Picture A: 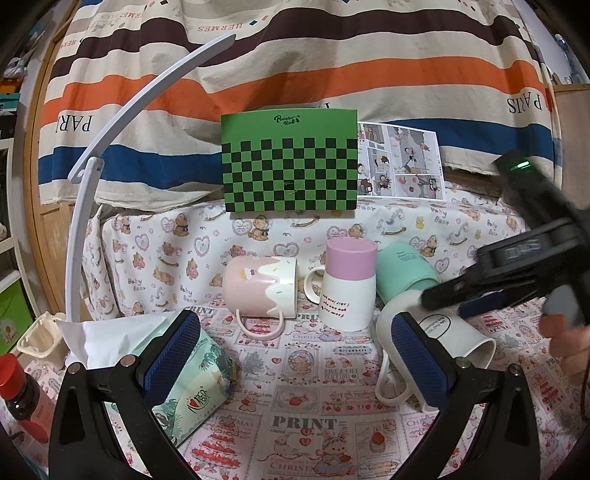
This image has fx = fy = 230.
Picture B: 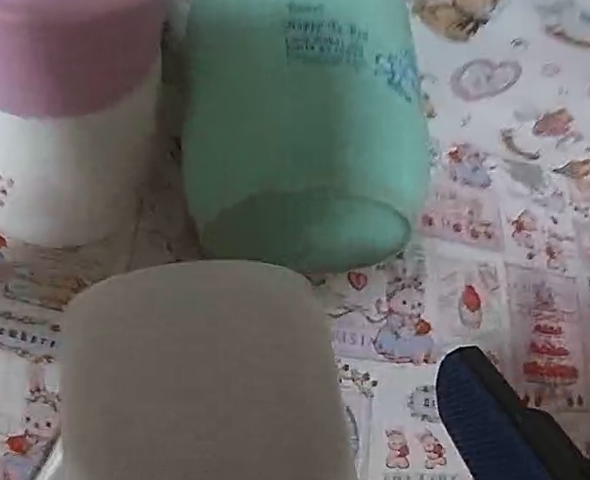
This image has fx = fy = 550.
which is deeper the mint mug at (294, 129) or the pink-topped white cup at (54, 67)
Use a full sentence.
Comparing the pink-topped white cup at (54, 67) and the mint mug at (294, 129), the more distant object is the mint mug.
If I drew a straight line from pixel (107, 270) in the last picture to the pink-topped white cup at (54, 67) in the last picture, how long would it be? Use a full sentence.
The 3D distance between pixel (107, 270) in the last picture and the pink-topped white cup at (54, 67) in the last picture comes to 3.7 inches.
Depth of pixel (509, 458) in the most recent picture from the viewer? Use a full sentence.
Pixel (509, 458) in the most recent picture is at a depth of 3.3 inches.
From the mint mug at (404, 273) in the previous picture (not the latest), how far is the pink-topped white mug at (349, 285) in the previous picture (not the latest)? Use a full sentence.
The segment joining the mint mug at (404, 273) in the previous picture (not the latest) and the pink-topped white mug at (349, 285) in the previous picture (not the latest) has a length of 2.9 inches.
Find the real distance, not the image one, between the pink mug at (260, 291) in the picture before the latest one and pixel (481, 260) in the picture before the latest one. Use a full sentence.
The vector from the pink mug at (260, 291) in the picture before the latest one to pixel (481, 260) in the picture before the latest one has a length of 9.0 inches.
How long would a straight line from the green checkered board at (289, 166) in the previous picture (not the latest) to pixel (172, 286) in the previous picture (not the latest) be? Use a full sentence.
Between the green checkered board at (289, 166) in the previous picture (not the latest) and pixel (172, 286) in the previous picture (not the latest), the distance is 11.1 inches.
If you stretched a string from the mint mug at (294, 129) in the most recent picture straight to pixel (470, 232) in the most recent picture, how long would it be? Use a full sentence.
The distance of the mint mug at (294, 129) in the most recent picture from pixel (470, 232) in the most recent picture is about 5.7 inches.
